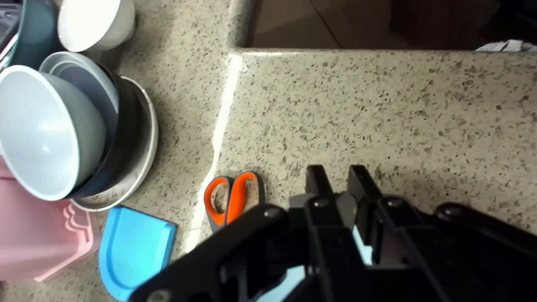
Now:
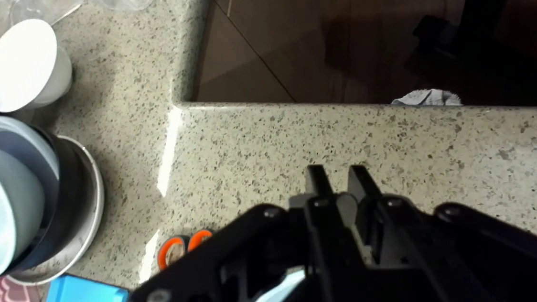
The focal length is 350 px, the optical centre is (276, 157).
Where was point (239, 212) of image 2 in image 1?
[284, 158]
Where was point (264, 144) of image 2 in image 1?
[315, 90]
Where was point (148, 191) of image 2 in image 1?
[198, 134]
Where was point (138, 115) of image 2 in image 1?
[193, 60]
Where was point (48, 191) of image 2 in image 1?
[108, 127]
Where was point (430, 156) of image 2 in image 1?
[498, 106]
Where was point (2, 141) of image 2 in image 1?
[72, 76]
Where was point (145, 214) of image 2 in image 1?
[194, 155]
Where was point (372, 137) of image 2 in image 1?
[433, 85]
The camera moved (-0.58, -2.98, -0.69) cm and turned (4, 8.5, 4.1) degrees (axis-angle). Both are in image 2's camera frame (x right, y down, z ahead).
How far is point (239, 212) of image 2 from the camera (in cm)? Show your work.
Match in image 1: (284, 158)
Lens distortion: small
Corrected for the turn = (284, 158) rotated by (-4, -8.5, -4.1) degrees = (233, 184)
Parallax in y = 184 − 212 = -28 px
Pixels from centre = 184 − 157 = 27 px
Depth = (focal length × move down − pixels from centre × move ahead) ÷ parallax = (350 × (-2.98) − 27 × (-0.69)) ÷ (-28) = (-1043 − (-18.63)) ÷ (-28) = -1024.37 ÷ (-28) = 36.6 cm
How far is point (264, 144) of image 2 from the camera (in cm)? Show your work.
Match in image 1: (315, 90)
Lens distortion: small
Corrected for the turn = (315, 90) rotated by (-4, -8.5, -4.1) degrees = (259, 115)
Parallax in y = 115 − 144 = -29 px
Pixels from centre = 115 − 157 = -42 px
Depth = (focal length × move down − pixels from centre × move ahead) ÷ parallax = (350 × (-2.98) − (-42) × (-0.69)) ÷ (-29) = (-1043 − 28.98) ÷ (-29) = -1071.98 ÷ (-29) = 37.0 cm
